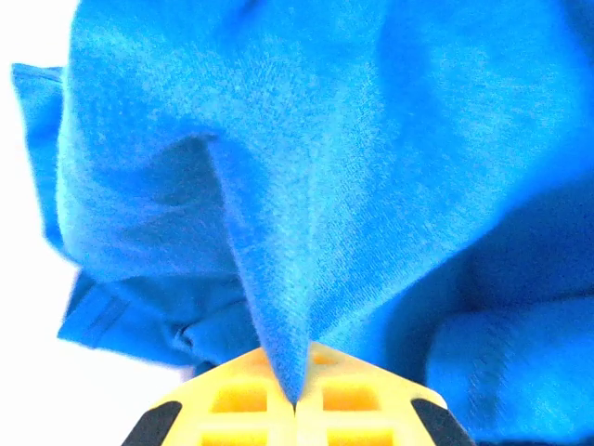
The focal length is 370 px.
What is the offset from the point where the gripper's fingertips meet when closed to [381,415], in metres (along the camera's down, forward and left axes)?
(-0.004, -0.034, -0.014)

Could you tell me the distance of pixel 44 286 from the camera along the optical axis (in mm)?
178

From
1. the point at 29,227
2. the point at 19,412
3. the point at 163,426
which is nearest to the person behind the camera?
the point at 163,426

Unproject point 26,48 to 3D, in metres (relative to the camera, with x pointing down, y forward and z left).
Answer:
(-0.108, 0.222, 0.163)

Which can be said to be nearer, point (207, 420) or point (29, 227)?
point (207, 420)

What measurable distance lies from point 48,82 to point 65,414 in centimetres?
17.1

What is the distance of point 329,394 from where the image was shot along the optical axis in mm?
69

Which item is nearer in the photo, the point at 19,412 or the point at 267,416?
the point at 267,416

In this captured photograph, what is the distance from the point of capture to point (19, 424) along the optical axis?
154mm

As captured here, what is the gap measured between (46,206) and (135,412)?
111mm

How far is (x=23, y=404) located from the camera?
0.516ft

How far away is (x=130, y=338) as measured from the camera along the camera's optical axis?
17.5 centimetres

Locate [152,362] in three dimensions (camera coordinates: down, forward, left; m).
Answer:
(0.068, 0.179, 0.069)

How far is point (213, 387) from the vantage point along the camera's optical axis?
0.225ft

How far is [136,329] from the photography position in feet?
0.576

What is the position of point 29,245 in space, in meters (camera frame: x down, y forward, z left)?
(0.011, 0.182, 0.132)

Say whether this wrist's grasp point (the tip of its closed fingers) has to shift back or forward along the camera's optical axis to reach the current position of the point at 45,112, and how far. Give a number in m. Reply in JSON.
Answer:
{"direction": "forward", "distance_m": 0.098}

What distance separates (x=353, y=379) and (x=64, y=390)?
0.516ft

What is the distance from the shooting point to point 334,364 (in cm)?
7.6

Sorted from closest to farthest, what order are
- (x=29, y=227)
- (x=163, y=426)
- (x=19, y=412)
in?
(x=163, y=426) < (x=19, y=412) < (x=29, y=227)

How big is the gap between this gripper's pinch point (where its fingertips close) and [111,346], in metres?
0.122

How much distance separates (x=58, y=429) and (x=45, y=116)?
6.03 inches

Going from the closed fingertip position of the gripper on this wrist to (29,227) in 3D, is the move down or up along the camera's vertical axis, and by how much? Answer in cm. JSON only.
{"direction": "up", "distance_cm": 3.4}

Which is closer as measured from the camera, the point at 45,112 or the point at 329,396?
the point at 329,396

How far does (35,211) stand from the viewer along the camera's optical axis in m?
0.189
